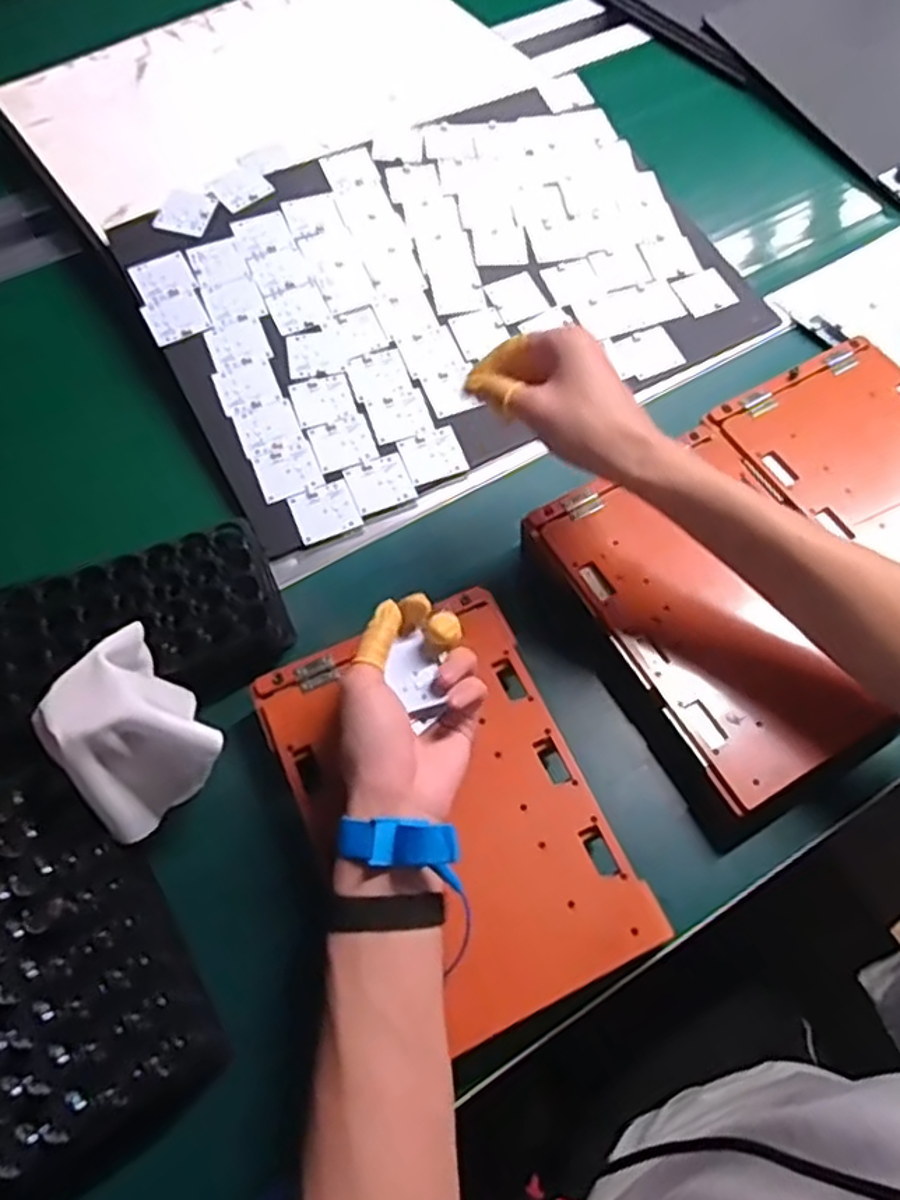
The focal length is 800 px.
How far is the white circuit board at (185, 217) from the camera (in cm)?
73.1
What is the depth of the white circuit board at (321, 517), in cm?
63.0
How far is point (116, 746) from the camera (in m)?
0.445
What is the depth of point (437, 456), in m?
0.654
